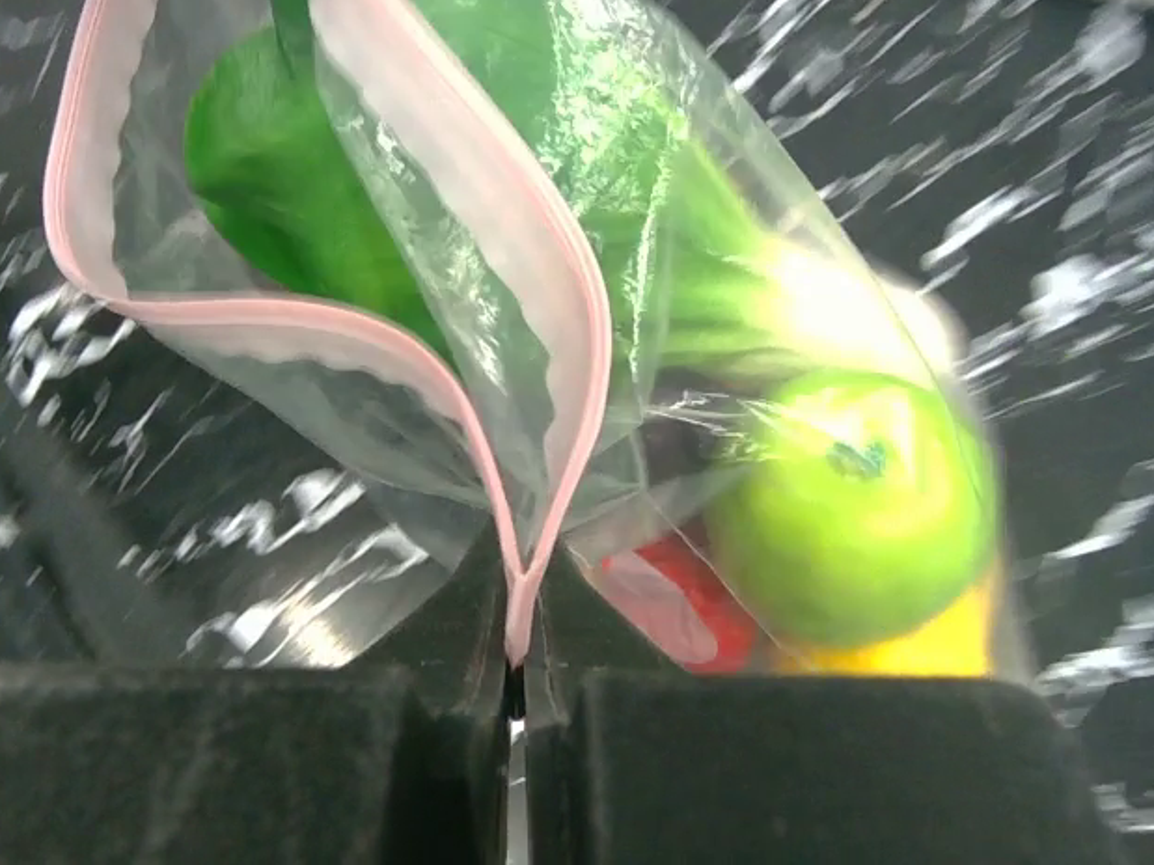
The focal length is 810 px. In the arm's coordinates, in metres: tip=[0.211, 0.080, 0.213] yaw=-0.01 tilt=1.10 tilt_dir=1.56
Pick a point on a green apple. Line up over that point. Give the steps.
Green apple: pixel (854, 534)
Where the gripper would land: (514, 575)
Gap right in the picture: about 0.086 m
Gap up in the picture: about 0.003 m
Picture right, in the arm's axes = (cos(yaw), sin(yaw)) = (cos(-0.01), sin(-0.01)) = (1.000, -0.010)
Picture up, in the arm's axes = (-sin(yaw), cos(yaw)) = (0.010, 1.000)
Move = gap right * picture right + gap up * picture up = 0.086 * (1.000, -0.010) + 0.003 * (0.010, 1.000) = (0.086, 0.002) m
Goal = tip + move = (0.211, 0.080) + (0.086, 0.002) = (0.297, 0.082) m
Distance to move = sqrt(0.086^2 + 0.002^2) = 0.086 m
Lined up before moving (within 0.02 m)? 0.086 >= 0.02, so no
